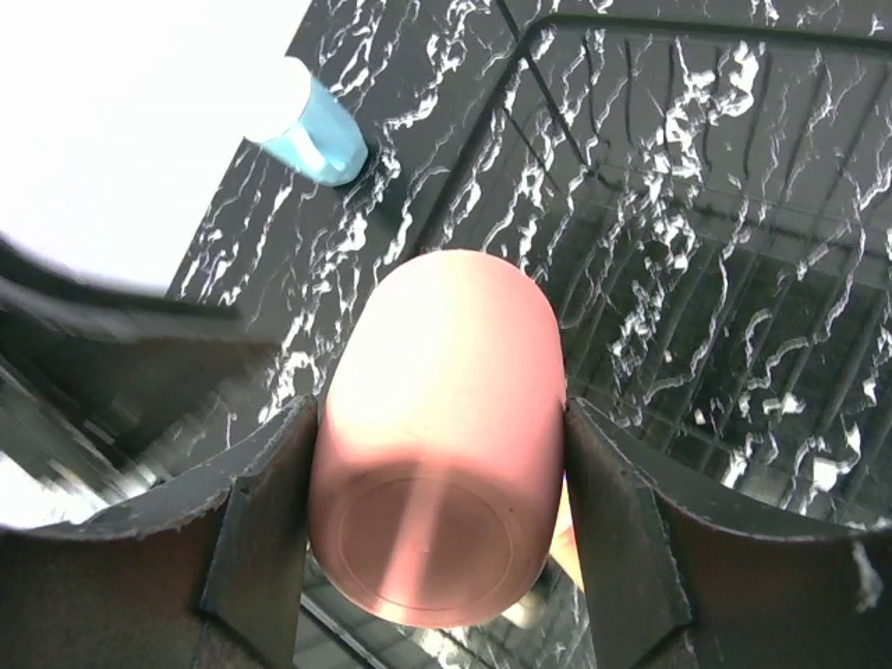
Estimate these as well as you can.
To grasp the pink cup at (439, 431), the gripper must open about 57 mm.
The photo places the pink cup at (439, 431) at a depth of 112 mm.
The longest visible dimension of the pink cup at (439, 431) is 107 mm.
